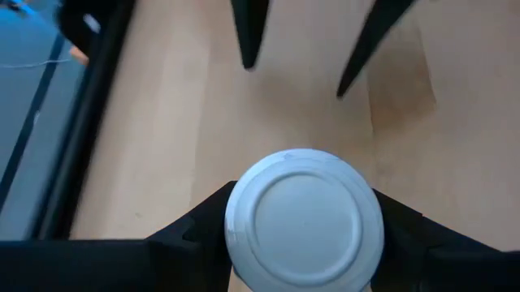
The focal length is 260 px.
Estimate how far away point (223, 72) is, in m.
0.242
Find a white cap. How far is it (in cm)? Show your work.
Pixel: (304, 218)
Opposite edges: (225, 221), (381, 219)
Size in the image = sqrt((381 - 225)**2 + (221 - 219)**2) = 156 px
Real size ~ 4.4 cm
Distance = focal length * real size / size in the image = 260 * 4.4 / 156 = 7.3 cm
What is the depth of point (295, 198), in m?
0.074
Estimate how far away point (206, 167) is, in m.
0.211
